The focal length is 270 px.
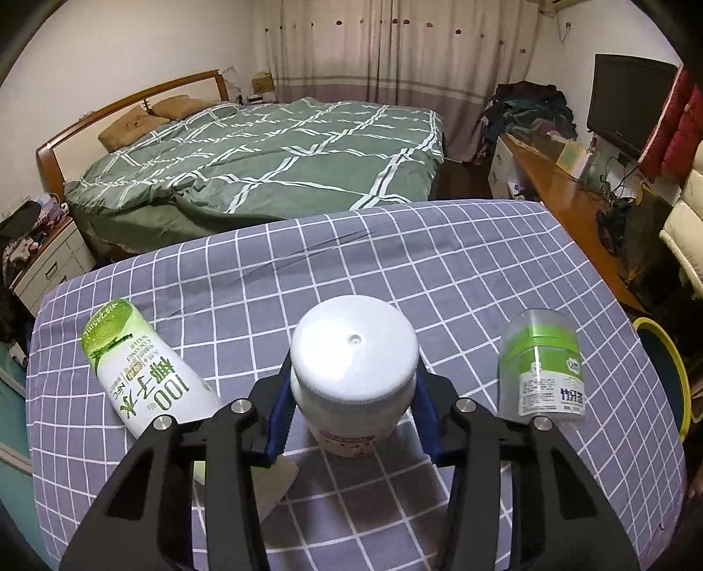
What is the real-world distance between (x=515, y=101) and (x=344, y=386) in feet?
7.568

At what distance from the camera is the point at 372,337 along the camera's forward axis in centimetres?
8.1

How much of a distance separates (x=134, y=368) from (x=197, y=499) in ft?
0.261

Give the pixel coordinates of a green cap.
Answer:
(110, 322)

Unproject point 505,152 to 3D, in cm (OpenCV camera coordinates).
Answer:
(99.0, -85.9, 133.0)

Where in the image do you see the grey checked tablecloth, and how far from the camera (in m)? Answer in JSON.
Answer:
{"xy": [394, 264], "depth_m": 0.213}

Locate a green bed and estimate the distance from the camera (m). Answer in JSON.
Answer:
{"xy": [273, 167], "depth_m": 0.789}

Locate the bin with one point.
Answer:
(673, 363)

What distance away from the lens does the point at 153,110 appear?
4.373 feet

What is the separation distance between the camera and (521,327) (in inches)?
5.43

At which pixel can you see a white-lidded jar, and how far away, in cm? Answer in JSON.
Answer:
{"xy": [354, 355], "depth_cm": 7.7}

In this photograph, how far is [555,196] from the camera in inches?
31.76

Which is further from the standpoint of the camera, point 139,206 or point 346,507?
point 139,206

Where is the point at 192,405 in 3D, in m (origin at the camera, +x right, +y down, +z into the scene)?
(-0.069, 0.052, 0.098)

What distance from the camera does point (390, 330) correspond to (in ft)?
0.272

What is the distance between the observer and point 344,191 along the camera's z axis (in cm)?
63.8

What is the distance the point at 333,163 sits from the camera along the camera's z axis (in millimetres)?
777

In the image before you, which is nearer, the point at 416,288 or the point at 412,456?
the point at 412,456

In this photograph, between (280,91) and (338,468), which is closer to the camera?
(338,468)

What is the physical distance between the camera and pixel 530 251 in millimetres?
225

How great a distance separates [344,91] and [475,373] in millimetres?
3007

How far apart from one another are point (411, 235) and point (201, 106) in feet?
7.742
